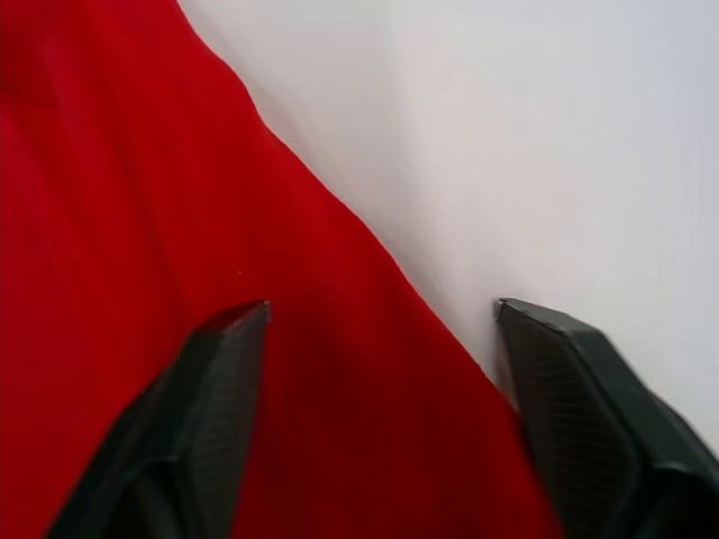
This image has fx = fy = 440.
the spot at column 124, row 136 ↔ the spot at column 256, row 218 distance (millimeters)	44
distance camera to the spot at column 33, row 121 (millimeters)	115
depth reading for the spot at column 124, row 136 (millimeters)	114
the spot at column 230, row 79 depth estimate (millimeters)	117
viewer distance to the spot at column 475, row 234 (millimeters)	104
